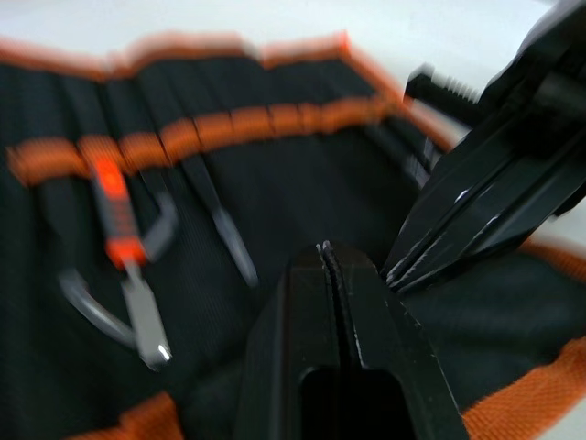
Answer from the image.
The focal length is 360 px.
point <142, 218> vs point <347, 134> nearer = Point <142, 218>
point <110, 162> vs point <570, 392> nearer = Point <570, 392>
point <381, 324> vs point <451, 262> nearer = Point <381, 324>
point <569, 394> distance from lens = 104 millimeters
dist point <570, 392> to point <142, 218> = 148 millimeters
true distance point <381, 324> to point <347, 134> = 133 millimeters
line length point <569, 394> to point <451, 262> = 57 millimeters
